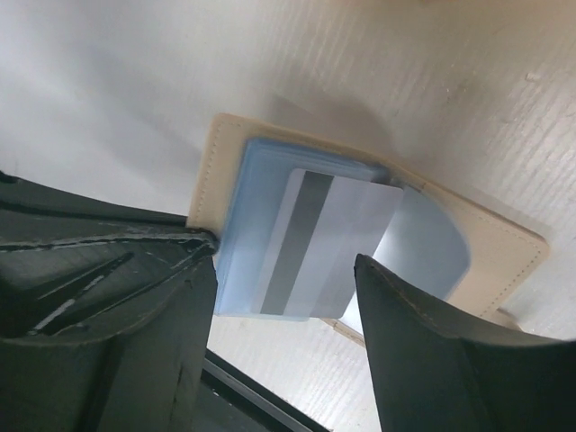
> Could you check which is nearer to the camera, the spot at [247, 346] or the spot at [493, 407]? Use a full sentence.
From the camera's viewpoint, the closer of the spot at [247, 346] and the spot at [493, 407] is the spot at [493, 407].
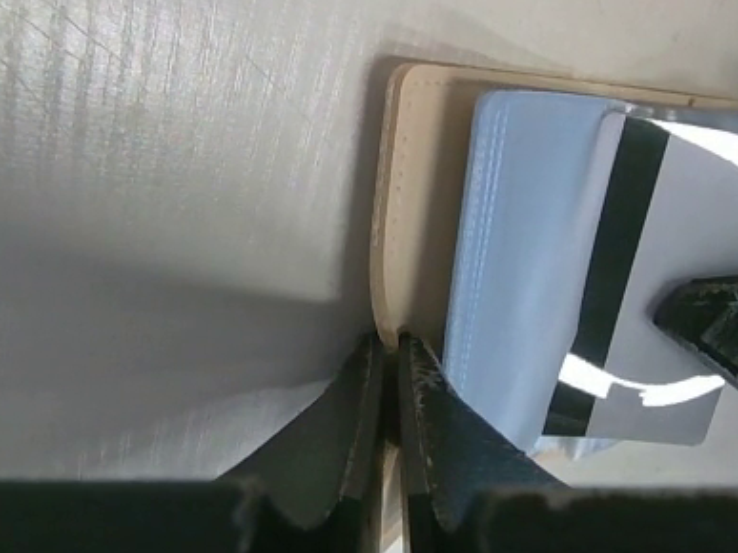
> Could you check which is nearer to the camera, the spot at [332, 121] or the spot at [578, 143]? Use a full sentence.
From the camera's viewpoint, the closer of the spot at [332, 121] and the spot at [578, 143] is the spot at [332, 121].
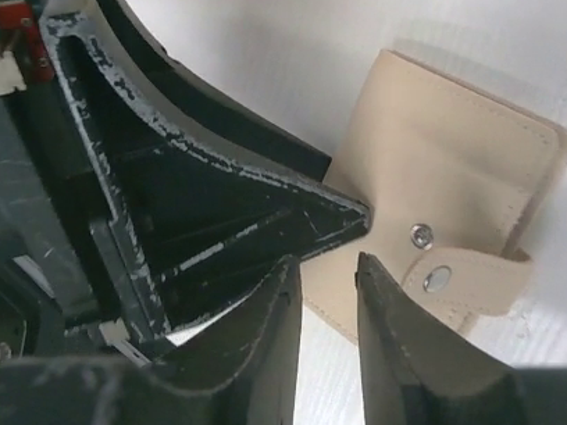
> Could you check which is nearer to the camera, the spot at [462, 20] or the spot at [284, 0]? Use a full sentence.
From the camera's viewpoint, the closer of the spot at [462, 20] and the spot at [284, 0] is the spot at [462, 20].
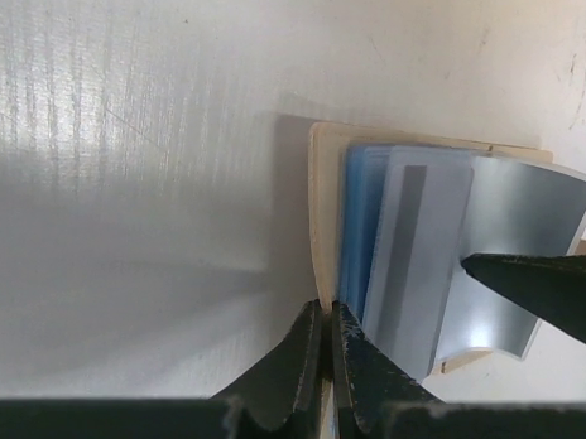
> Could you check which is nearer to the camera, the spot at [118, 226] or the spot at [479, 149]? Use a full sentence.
From the camera's viewpoint, the closer of the spot at [118, 226] and the spot at [479, 149] is the spot at [118, 226].
